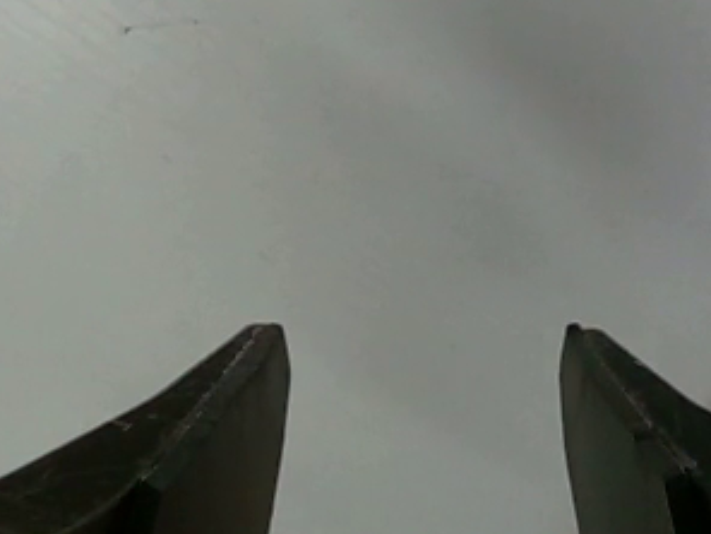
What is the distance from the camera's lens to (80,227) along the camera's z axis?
0.271 meters

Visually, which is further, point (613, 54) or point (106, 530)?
point (613, 54)

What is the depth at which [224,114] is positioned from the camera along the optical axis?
0.256 meters

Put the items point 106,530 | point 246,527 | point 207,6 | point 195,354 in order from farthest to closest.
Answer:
point 195,354, point 207,6, point 246,527, point 106,530

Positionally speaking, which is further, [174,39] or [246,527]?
[174,39]

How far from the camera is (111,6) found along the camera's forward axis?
0.786 feet

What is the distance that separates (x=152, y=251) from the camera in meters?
0.276

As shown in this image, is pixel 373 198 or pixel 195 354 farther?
pixel 195 354

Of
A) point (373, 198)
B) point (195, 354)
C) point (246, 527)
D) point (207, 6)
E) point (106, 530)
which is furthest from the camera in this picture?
point (195, 354)

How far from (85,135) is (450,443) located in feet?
0.506

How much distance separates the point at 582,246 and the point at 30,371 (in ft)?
0.563

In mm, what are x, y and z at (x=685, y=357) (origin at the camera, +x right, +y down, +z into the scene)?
(109, 30, 308)

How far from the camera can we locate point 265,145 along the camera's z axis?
10.29 inches

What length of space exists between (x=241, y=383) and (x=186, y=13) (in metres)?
0.149

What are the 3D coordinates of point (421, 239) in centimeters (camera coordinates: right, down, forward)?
(2.0, -0.8, 27.9)

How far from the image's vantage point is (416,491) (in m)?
0.331

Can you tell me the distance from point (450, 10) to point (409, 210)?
0.195ft

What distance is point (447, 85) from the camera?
0.255 metres

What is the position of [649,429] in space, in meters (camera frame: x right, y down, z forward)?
(0.030, 0.017, 0.096)

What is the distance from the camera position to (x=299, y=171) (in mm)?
266

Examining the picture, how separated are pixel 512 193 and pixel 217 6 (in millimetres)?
98

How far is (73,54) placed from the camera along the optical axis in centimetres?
24.6
